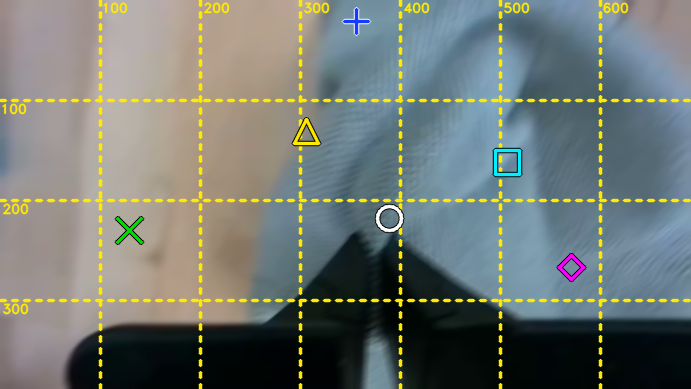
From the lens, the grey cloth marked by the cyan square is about 138mm away.
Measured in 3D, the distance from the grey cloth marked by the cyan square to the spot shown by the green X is 181mm.
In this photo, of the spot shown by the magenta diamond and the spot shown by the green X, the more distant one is the spot shown by the green X.
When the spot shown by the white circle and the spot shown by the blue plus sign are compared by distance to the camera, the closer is the spot shown by the white circle.
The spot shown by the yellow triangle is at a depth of 163mm.
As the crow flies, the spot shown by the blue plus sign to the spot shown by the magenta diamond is 136mm.
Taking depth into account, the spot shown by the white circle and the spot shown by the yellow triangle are 75mm apart.
